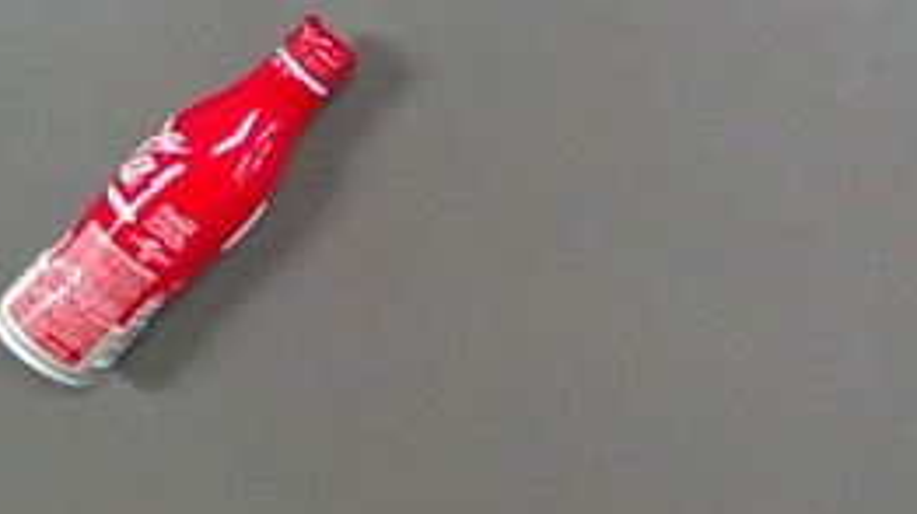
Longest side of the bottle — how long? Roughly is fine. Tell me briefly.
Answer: Somewhere around 0.19 m.
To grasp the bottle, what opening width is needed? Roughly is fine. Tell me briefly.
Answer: Approximately 0.05 m.
